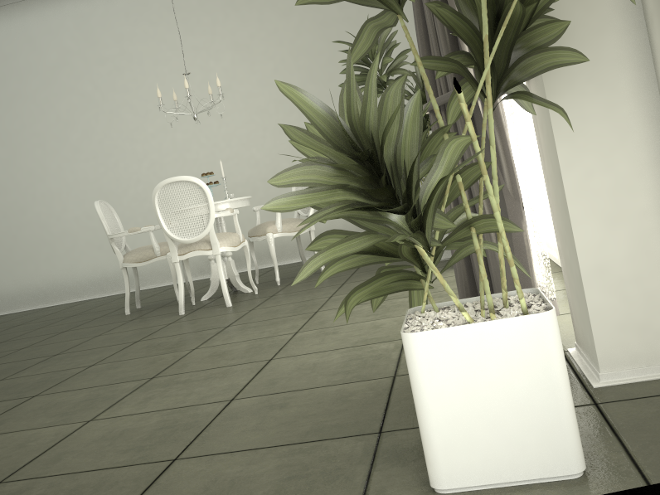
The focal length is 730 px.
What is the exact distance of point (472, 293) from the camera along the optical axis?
8.83ft

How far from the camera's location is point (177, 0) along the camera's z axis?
28.7 ft

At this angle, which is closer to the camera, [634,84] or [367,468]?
[367,468]

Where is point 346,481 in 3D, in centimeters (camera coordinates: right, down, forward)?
(4, 56, 179)

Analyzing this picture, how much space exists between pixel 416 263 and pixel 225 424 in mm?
1018

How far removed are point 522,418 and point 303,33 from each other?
760 cm

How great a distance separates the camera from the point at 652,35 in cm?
200

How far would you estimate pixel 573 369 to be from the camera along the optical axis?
2.34 m

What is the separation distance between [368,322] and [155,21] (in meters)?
6.34

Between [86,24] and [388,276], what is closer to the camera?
[388,276]

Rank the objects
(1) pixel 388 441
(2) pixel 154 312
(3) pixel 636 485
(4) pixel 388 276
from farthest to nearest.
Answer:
(2) pixel 154 312, (1) pixel 388 441, (4) pixel 388 276, (3) pixel 636 485

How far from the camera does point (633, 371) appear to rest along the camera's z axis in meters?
2.13

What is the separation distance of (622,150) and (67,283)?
8.40 m

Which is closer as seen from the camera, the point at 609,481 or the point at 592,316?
the point at 609,481

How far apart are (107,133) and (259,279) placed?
3.10 meters

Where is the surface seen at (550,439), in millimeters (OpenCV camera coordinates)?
(457, 398, 1565)

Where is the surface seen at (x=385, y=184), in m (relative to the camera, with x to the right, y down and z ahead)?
(0.12, -0.13, 1.51)

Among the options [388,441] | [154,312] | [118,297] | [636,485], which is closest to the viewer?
[636,485]

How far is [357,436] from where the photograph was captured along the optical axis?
2.10 meters

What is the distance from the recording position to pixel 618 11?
204cm

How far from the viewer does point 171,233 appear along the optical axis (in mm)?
5675

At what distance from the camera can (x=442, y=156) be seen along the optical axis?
1.64 m

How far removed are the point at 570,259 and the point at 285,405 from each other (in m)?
1.06
